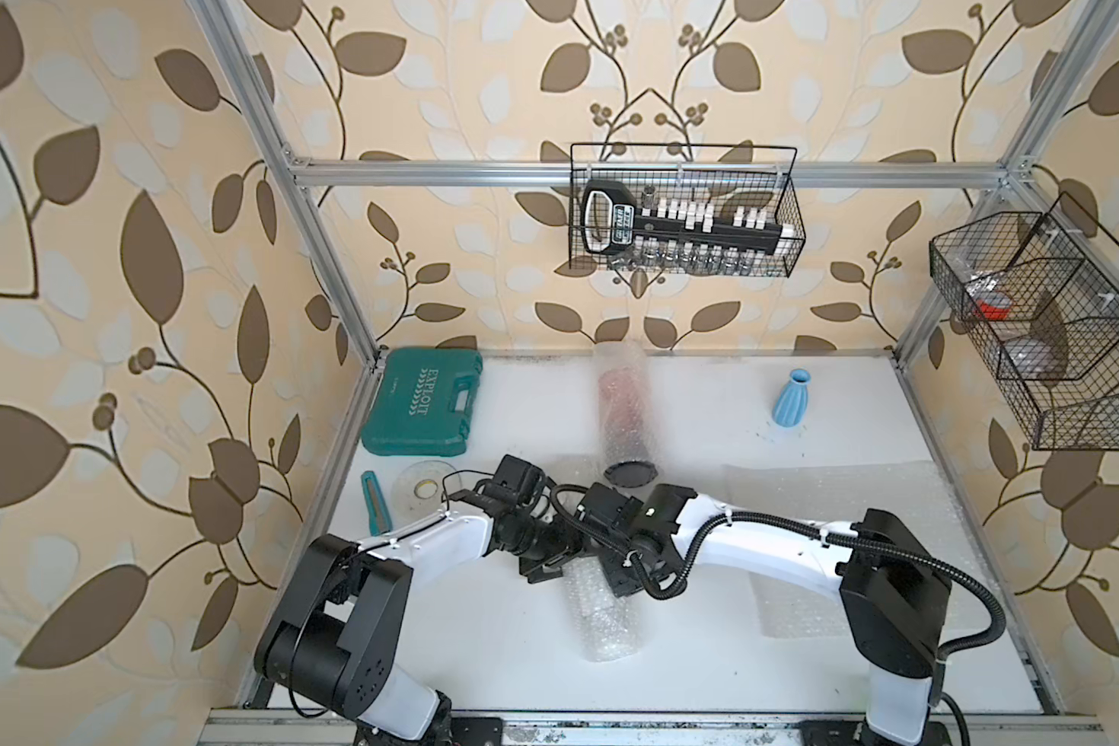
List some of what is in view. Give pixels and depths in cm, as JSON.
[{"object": "bubble wrapped red vase", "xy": [623, 376], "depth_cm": 105.9}, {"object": "black socket tool set", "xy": [670, 233], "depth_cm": 86.2}, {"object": "green plastic tool case", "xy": [422, 403], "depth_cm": 108.0}, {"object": "red item in basket", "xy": [981, 309], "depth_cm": 82.7}]
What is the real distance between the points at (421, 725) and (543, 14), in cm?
92.3
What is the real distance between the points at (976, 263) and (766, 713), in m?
0.752
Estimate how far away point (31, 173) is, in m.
0.541
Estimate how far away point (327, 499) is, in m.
1.054
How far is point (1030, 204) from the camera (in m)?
0.868
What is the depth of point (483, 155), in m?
0.927
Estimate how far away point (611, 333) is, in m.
1.231
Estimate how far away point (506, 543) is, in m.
0.705
